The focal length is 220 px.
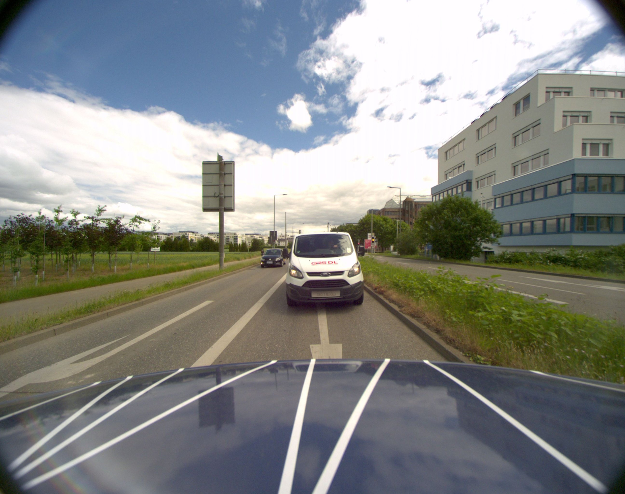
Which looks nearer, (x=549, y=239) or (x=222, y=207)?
(x=222, y=207)

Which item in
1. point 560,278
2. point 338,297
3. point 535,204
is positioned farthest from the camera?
point 535,204

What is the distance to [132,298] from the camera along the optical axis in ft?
22.2

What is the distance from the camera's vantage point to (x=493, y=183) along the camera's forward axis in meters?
30.4

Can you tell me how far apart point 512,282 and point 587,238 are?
20137 millimetres

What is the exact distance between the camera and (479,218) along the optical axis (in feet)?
56.7

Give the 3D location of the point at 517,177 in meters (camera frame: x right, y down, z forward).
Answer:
(24.77, -8.76, 26.63)

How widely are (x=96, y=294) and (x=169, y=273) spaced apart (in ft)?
27.2

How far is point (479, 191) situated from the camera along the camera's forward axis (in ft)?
107

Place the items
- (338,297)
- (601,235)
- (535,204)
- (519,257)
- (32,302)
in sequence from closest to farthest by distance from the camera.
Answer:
(338,297)
(32,302)
(519,257)
(601,235)
(535,204)

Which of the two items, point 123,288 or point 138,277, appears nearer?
point 123,288

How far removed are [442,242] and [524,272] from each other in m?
8.64

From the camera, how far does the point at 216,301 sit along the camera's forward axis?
7.00 m

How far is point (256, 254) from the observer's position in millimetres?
51565

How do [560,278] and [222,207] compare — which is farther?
[222,207]

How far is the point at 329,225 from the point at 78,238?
34.3 meters

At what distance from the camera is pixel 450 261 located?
763 inches

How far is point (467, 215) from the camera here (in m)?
19.9

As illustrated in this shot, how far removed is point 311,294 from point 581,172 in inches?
1179

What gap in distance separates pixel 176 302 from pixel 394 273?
26.8 feet

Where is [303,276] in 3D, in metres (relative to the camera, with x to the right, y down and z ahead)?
(-0.24, 0.61, 4.91)

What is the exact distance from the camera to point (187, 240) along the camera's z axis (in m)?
73.1

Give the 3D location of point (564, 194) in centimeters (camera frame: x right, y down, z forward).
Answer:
(2409, -523, 2105)
